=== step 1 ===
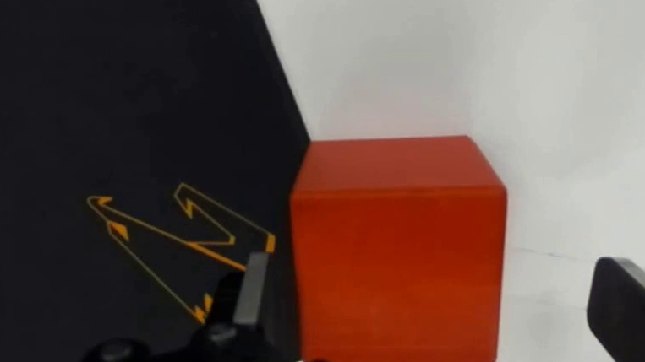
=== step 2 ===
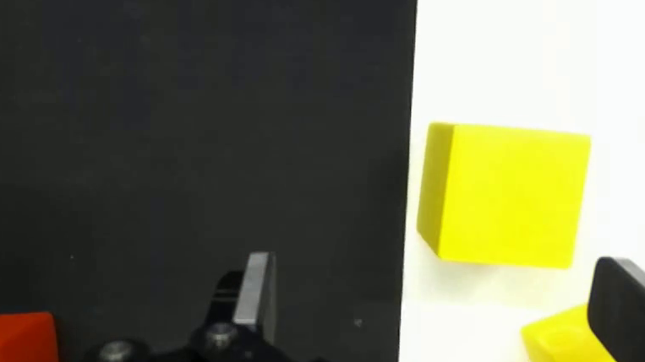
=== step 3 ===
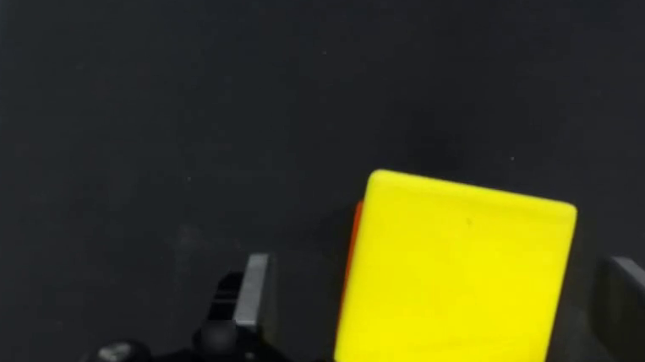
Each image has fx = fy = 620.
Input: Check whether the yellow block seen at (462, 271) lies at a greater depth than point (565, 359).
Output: no
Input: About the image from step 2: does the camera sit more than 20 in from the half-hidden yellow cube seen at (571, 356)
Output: no
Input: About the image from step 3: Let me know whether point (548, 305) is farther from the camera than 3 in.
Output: yes
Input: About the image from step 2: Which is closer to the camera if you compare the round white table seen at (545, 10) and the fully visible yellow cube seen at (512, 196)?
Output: The fully visible yellow cube is closest.
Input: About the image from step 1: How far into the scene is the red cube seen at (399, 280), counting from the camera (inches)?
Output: Roughly 6.0 in.
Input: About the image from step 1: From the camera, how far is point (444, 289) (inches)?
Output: Looks like 5.9 in.
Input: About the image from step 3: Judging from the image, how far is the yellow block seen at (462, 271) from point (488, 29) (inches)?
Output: Estimated: 4.8 in.
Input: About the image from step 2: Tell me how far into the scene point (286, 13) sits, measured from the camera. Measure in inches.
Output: Close to 10.5 in.
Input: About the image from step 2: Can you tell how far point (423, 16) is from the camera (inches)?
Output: Roughly 10.5 in from the viewpoint.
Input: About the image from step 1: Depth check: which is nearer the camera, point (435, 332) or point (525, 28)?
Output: Point (435, 332) is closer to the camera.
